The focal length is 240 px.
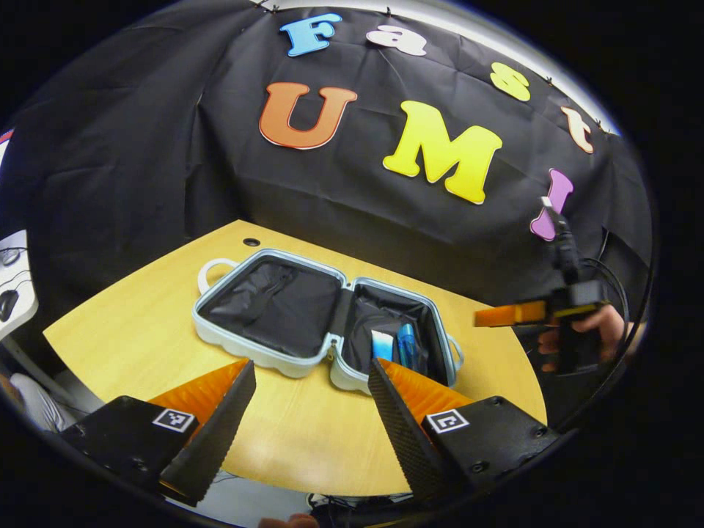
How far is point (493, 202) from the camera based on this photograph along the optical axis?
0.642 m

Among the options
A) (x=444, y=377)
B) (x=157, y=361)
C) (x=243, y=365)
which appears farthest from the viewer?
(x=444, y=377)

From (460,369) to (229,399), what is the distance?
0.510 meters

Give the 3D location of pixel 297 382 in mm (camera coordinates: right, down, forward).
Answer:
(-75, 199, 296)

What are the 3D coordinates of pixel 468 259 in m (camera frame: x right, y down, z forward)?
(0.405, -0.016, 0.736)

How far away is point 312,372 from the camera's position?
0.324 meters

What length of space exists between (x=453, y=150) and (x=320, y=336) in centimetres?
68.2

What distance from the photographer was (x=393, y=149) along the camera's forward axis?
23.89 inches

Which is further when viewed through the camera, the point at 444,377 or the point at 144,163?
the point at 144,163

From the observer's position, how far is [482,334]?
1.969ft

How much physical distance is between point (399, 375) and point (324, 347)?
206 millimetres

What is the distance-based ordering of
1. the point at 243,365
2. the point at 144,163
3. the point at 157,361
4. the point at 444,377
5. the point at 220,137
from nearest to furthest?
the point at 243,365 → the point at 157,361 → the point at 444,377 → the point at 144,163 → the point at 220,137

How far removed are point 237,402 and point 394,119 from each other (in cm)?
76.9

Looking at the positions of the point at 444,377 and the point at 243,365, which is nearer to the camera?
the point at 243,365

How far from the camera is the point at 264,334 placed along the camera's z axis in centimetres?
29.8

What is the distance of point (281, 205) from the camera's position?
2.310 ft

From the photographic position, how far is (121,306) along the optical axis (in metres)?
0.245

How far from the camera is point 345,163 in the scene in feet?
2.083

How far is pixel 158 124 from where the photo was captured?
0.407 meters

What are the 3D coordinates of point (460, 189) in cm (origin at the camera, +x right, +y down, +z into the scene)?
(34.8, -25.9, 63.8)

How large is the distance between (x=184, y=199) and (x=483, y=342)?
111.3 centimetres

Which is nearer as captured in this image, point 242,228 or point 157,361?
point 157,361

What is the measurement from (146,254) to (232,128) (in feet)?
1.934
